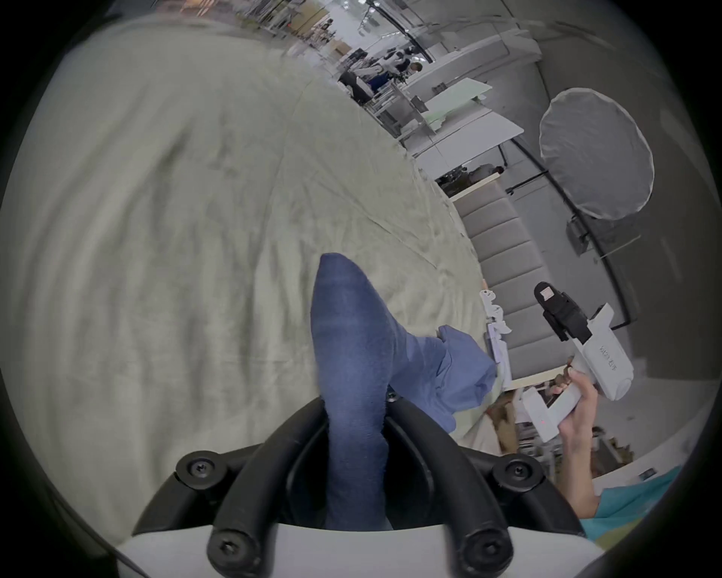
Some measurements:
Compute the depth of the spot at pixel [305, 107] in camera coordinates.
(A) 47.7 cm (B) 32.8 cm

B

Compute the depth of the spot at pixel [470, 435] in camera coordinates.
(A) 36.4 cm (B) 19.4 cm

A

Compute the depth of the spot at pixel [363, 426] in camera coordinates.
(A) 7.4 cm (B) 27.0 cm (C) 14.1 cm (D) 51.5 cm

A

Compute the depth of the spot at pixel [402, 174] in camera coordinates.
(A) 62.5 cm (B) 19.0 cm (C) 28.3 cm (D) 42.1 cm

A

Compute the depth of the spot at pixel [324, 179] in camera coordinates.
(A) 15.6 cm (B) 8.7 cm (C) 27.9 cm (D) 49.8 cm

C

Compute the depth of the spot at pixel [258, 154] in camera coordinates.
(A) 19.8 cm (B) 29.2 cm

A

